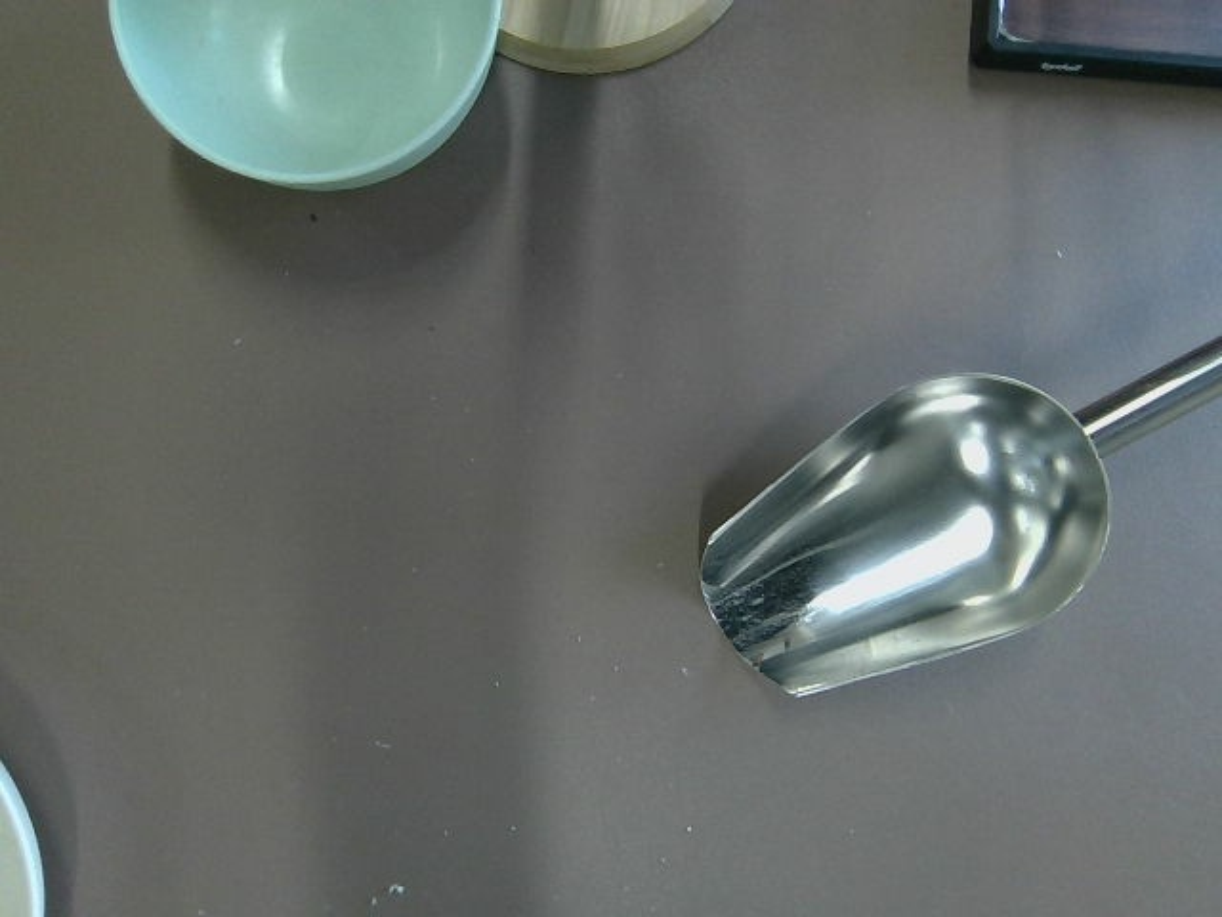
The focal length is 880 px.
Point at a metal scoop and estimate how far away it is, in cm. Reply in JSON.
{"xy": [917, 533], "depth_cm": 32.1}
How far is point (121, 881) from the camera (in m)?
0.348
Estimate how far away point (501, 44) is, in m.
0.353
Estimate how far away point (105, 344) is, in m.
0.354
